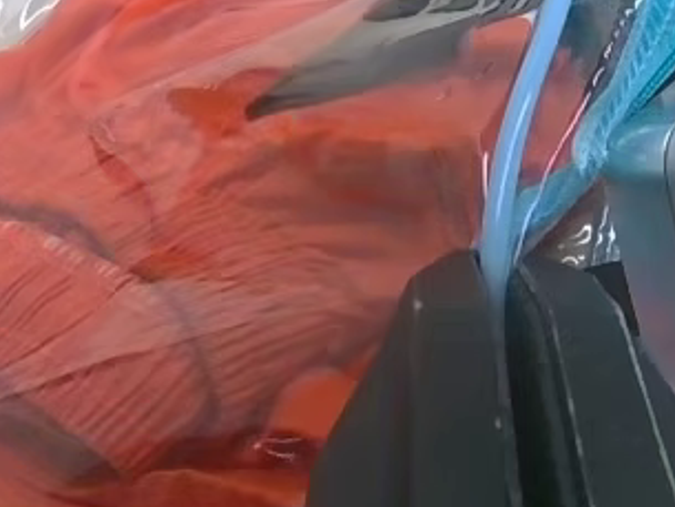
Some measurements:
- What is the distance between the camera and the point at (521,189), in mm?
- 97 millimetres
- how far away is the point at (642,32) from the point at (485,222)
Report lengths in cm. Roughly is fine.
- 4 centimetres
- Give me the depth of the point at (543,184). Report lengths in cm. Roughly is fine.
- 10 centimetres
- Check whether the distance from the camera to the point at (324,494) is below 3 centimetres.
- no
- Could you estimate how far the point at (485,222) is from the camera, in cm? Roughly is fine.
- 9 centimetres
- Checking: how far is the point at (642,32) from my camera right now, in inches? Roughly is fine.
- 5 inches
